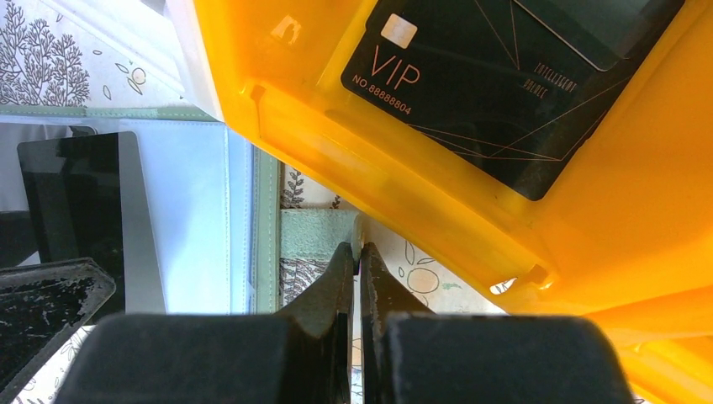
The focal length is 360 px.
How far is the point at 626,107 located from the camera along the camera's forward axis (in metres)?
0.12

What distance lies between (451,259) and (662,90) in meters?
0.08

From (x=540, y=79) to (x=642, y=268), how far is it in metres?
0.08

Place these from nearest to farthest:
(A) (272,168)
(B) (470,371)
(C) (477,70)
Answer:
(B) (470,371), (C) (477,70), (A) (272,168)

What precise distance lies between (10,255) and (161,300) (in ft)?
0.22

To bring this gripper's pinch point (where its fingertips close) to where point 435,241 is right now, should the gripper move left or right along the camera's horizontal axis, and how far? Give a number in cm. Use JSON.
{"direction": "right", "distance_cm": 2.4}

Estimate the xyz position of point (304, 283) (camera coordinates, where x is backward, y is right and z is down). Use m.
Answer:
(-0.160, -0.024, 0.034)

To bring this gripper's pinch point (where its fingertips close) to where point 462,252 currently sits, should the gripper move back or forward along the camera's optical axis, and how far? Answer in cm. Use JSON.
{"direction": "back", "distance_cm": 4.2}

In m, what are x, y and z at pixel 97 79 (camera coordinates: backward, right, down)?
(-0.169, -0.123, -0.059)

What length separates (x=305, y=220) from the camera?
0.15 metres

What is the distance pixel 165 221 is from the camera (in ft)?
0.54

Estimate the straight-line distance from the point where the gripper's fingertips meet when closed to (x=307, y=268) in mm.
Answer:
26

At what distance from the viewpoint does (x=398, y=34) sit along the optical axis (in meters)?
0.13

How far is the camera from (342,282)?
3.94 inches

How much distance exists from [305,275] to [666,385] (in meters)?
0.12

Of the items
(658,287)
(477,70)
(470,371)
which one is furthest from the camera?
(477,70)

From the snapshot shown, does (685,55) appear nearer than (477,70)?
Yes

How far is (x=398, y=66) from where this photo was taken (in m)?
0.13

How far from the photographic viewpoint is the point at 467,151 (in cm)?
13.1

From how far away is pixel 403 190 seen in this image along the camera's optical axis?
0.10m

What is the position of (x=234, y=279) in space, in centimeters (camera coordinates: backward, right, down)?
(-16.3, -5.6, 3.3)

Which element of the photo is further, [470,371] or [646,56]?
[646,56]

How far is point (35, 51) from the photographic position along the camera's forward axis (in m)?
0.17

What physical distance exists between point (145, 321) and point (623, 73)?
0.481 ft

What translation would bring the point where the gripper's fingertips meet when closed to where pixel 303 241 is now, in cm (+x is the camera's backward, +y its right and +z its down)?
(-0.8, -2.4, -0.3)

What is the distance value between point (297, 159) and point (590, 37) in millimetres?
105

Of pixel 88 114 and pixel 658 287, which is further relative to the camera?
pixel 88 114
